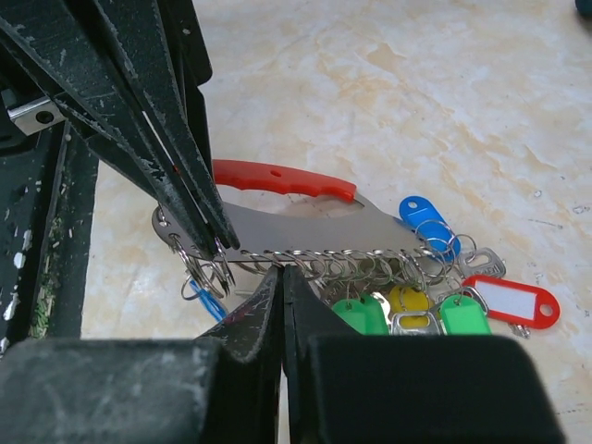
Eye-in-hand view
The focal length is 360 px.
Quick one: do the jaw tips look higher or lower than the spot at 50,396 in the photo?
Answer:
higher
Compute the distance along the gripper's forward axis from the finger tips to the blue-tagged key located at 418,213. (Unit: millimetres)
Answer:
64mm
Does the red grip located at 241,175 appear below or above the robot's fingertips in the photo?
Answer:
above
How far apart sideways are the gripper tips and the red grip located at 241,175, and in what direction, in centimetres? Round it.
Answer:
3cm left
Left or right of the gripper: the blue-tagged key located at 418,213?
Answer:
right
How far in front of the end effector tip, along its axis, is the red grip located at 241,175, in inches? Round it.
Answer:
3in
